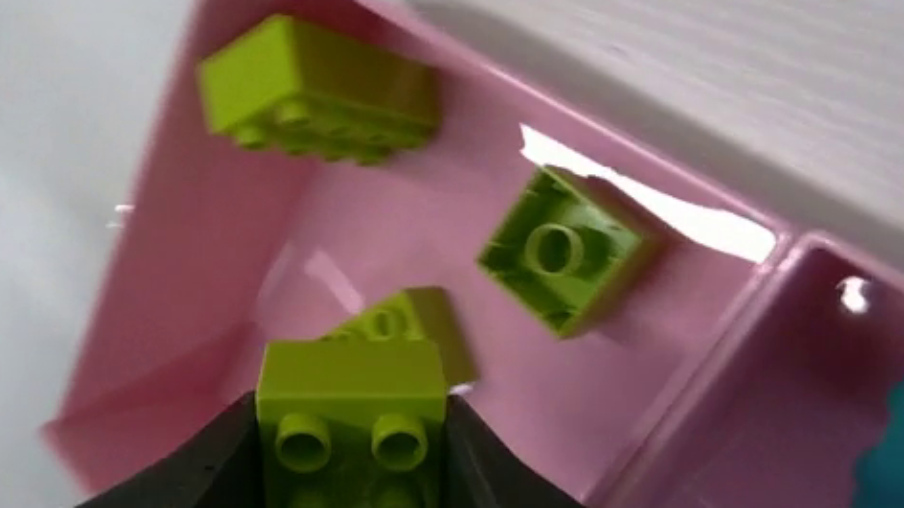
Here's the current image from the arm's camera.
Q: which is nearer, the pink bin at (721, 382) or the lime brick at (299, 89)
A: The pink bin
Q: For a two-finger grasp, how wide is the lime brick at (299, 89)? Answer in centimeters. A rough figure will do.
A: Roughly 3 centimeters
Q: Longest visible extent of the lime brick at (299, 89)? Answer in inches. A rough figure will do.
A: Roughly 3 inches
